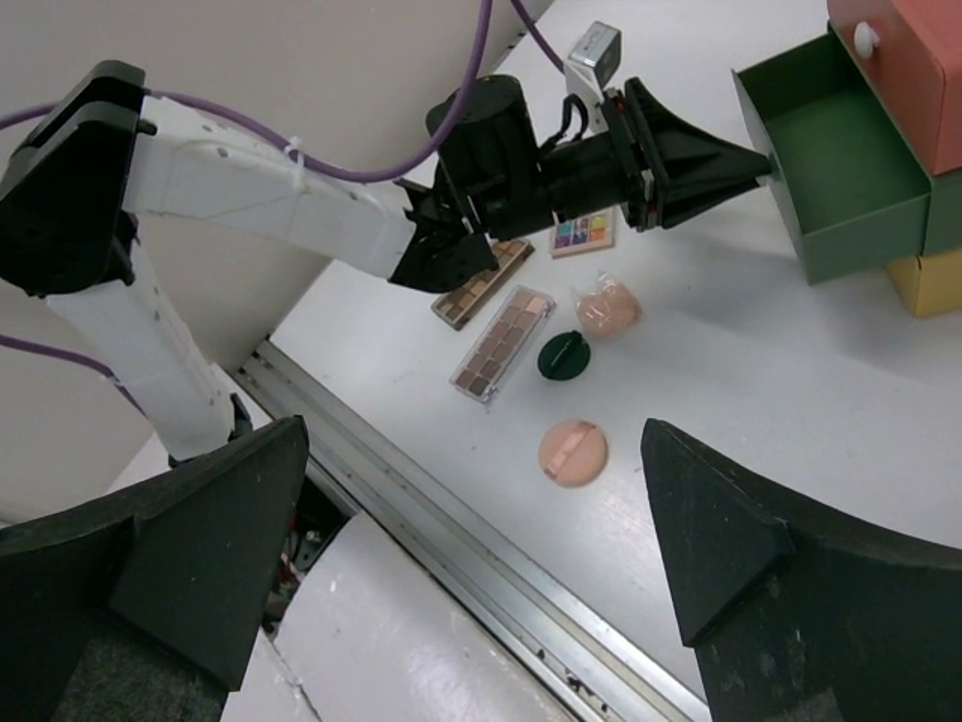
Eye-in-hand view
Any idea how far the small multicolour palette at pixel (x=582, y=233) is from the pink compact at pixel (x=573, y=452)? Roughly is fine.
252 mm.
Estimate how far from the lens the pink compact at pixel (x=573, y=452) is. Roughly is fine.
503 mm.
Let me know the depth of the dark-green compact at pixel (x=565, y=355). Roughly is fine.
560 mm.
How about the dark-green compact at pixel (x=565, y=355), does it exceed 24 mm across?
Yep.
